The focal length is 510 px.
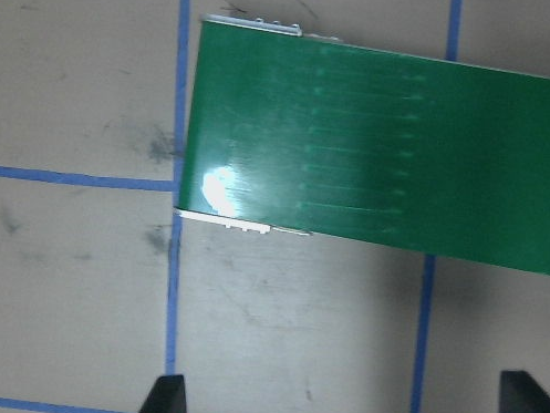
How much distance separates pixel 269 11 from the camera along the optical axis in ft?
1.510

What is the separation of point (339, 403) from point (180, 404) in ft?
1.287

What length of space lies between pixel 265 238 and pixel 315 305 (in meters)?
0.080

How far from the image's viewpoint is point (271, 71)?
0.394 m

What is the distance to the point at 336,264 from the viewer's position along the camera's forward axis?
48.3 centimetres

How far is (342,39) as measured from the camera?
0.456m

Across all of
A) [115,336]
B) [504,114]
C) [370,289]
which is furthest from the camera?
[115,336]

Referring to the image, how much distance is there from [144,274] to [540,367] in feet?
1.273

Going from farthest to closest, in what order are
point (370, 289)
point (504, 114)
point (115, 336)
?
point (115, 336)
point (370, 289)
point (504, 114)

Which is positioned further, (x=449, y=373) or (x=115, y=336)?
(x=115, y=336)

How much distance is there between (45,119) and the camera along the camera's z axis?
1.628 feet

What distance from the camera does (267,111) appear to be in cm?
39.8

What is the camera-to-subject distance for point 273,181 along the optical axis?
0.405 m

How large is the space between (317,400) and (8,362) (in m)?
0.314

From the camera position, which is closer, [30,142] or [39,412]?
[30,142]

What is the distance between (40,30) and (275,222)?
292 mm

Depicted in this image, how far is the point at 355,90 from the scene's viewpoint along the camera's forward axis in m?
0.391

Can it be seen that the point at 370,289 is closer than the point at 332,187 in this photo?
No

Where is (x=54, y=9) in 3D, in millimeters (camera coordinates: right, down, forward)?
(-204, -183, 482)

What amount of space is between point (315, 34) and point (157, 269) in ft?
0.876

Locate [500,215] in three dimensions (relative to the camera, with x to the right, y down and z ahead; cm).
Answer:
(17.6, 0.7, 39.2)

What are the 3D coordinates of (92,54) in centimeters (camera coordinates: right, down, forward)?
(-17.0, -14.1, 48.3)

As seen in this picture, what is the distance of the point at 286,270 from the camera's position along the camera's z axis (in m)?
0.489
